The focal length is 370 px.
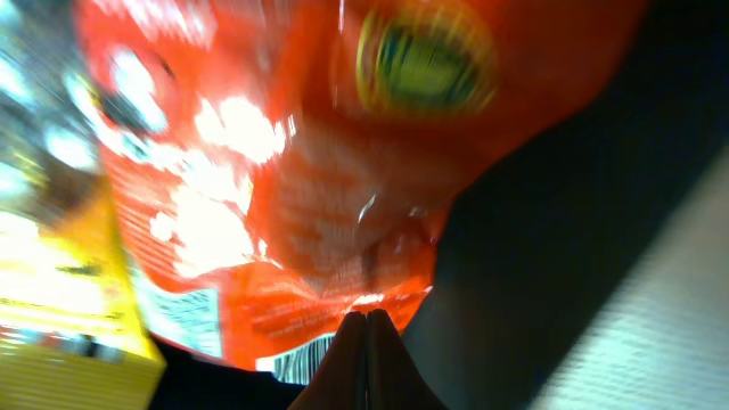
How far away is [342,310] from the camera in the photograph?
11.0 centimetres

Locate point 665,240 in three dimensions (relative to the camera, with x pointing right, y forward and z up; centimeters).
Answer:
(13.1, 15.8, -1.6)

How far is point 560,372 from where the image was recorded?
185mm

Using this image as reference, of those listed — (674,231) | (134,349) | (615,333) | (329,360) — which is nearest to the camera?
(329,360)

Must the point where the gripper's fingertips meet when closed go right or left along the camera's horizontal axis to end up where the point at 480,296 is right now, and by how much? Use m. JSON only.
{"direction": "right", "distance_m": 0.052}

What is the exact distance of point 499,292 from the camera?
16.1cm

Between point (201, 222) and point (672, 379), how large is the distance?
246 mm

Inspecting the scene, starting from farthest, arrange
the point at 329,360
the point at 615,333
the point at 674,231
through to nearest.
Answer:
the point at 615,333, the point at 674,231, the point at 329,360

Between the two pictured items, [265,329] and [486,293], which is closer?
[265,329]

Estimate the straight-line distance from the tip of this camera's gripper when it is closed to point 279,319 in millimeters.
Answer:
29

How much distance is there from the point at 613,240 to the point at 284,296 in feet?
0.454

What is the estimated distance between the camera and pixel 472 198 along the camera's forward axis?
14.3 cm

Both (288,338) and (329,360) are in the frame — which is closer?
(329,360)

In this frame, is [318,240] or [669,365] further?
[669,365]

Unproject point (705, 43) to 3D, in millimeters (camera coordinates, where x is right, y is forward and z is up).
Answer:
(119, 127, 55)

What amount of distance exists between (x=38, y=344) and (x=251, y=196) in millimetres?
85

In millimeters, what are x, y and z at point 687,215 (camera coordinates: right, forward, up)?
(137, 153, -5)

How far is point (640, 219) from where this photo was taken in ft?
0.500

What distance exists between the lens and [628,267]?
16.2 centimetres

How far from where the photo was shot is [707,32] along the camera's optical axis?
4.94 inches

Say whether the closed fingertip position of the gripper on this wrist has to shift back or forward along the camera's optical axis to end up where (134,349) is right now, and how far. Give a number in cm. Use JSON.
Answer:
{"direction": "forward", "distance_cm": 2.7}

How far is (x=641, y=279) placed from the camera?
0.165m

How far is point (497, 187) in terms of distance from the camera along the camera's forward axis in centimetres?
14.2

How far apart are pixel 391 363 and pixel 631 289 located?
154 millimetres

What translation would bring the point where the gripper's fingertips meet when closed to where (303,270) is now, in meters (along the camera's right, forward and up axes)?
(-0.016, 0.010, 0.016)

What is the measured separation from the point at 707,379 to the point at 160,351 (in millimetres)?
269

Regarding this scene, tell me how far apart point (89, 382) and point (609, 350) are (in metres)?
0.221
